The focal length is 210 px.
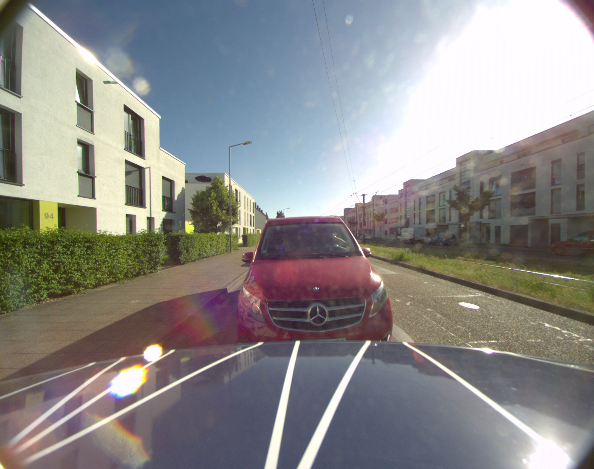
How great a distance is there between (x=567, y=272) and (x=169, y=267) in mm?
16891

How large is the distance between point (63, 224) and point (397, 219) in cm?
6175

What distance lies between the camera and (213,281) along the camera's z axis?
709 centimetres

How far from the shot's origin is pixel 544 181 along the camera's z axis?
21244 mm

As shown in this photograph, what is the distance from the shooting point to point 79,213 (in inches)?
361

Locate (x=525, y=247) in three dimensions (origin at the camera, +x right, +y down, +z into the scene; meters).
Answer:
(21.92, 1.01, 20.15)

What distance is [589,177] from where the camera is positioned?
17992 mm

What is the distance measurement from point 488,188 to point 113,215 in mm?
38443

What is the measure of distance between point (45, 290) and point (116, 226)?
7127 mm

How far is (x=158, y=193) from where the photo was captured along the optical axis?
43.9 feet

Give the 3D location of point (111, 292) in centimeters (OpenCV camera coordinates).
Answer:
(-508, 151, 566)

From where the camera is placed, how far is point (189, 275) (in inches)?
314

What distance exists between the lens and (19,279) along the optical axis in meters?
3.92

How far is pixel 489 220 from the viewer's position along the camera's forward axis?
27.3m

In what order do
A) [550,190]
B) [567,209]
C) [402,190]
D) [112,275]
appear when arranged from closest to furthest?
[112,275]
[567,209]
[550,190]
[402,190]

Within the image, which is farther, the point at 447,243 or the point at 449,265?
the point at 447,243

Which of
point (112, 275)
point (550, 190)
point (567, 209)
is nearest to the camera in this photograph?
point (112, 275)

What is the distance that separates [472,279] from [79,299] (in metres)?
10.3

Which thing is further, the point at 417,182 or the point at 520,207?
the point at 417,182

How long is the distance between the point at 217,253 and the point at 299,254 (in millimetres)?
9945

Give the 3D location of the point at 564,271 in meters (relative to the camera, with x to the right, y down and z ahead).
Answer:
(11.04, 1.43, 8.66)

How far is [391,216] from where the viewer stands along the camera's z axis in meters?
58.3
